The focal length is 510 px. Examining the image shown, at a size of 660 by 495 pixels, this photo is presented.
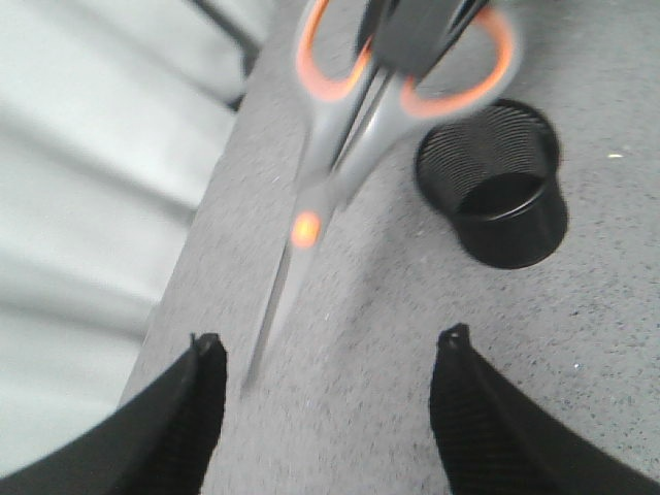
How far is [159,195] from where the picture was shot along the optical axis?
536mm

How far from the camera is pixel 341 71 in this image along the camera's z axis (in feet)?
1.79

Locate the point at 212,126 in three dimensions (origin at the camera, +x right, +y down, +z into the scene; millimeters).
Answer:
(-130, -112, 565)

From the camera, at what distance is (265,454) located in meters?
0.41

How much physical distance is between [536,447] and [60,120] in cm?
46.0

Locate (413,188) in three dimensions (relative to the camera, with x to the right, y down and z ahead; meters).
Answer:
(0.072, -0.034, 0.446)

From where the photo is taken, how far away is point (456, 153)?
366 millimetres

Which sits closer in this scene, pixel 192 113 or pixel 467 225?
pixel 467 225

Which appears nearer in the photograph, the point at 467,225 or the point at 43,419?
the point at 467,225

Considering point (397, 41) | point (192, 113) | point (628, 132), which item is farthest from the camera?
point (192, 113)

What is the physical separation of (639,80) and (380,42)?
0.31 metres

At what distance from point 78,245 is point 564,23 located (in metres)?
0.46

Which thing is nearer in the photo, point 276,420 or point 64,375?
point 276,420

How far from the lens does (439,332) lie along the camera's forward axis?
15.04 inches

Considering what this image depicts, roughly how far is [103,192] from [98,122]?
0.213 feet

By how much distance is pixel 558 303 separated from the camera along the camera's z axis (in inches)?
13.92

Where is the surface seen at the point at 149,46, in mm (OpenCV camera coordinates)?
(-189, -187, 533)

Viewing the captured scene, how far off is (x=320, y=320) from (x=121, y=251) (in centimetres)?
20.3

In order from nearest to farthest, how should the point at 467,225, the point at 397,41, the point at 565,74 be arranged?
the point at 397,41 < the point at 467,225 < the point at 565,74

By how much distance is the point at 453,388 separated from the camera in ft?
0.32

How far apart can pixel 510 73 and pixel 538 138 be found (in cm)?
15.5

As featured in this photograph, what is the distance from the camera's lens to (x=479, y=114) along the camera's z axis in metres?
0.34

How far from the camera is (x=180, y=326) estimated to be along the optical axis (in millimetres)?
500
